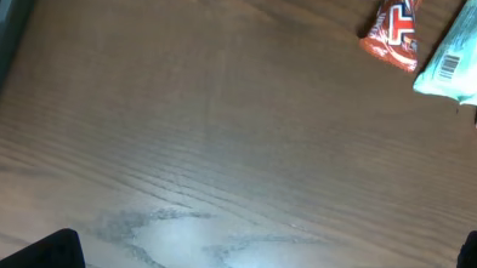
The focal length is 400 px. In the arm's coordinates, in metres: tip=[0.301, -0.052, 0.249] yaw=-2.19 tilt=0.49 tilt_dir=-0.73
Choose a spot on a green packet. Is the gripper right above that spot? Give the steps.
Green packet: pixel (465, 75)
Where the gripper would land: (251, 158)
Offset right in the picture ≈ 0.180 m
Offset up in the picture ≈ 0.075 m
Picture right, in the arm's axes = (cos(yaw), sin(yaw)) = (cos(-2.19), sin(-2.19)) = (-0.580, -0.814)
Picture up, in the arm's axes = (-sin(yaw), cos(yaw)) = (0.814, -0.580)
Move = offset right × picture right + offset up × picture up = 0.180 × (-0.580, -0.814) + 0.075 × (0.814, -0.580) = (-0.043, -0.190) m
New position = tip + move = (0.301, -0.052) + (-0.043, -0.190) = (0.258, -0.242) m
Length of the move = √((-0.043)² + (-0.190)²) = 0.195 m
Lined up (within 0.02 m)? 0.195 ≥ 0.02, so no
